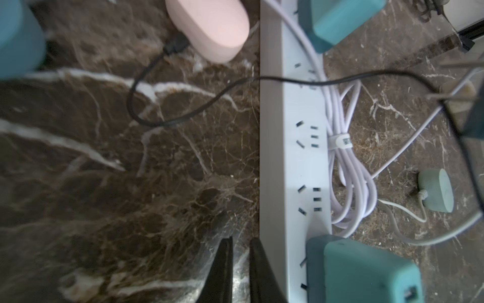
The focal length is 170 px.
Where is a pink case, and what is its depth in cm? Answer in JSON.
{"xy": [212, 22], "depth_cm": 10.6}
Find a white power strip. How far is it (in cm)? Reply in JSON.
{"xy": [295, 178], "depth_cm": 11.1}
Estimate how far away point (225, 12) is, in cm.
11.1
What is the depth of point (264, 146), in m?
0.130
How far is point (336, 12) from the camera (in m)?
0.103
